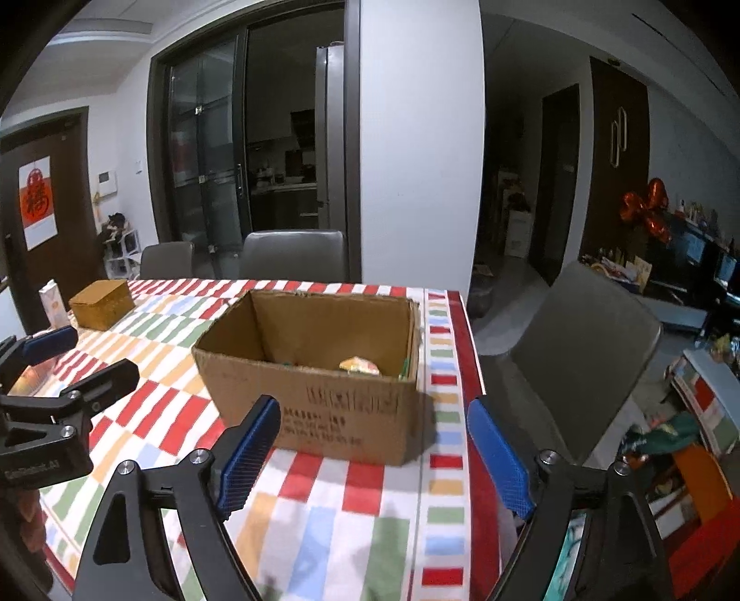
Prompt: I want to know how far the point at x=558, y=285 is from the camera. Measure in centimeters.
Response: The point at x=558, y=285 sits about 65.5 centimeters away.

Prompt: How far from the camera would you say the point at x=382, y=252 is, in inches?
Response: 58.4 inches, roughly.

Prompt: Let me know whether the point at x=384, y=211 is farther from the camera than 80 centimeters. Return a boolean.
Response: true

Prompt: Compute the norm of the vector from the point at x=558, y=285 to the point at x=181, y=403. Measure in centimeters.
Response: They're about 88.9 centimeters apart.

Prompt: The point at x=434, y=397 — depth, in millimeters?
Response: Approximately 407 millimeters.

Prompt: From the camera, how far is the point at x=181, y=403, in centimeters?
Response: Around 37.3 centimeters.

